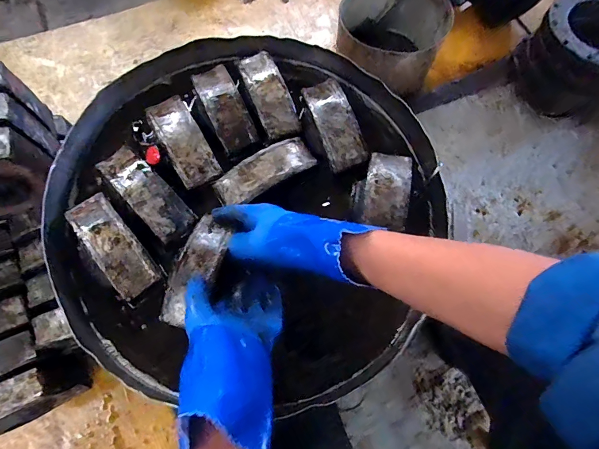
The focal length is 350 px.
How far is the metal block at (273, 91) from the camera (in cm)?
57.4
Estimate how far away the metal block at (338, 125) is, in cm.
55.6
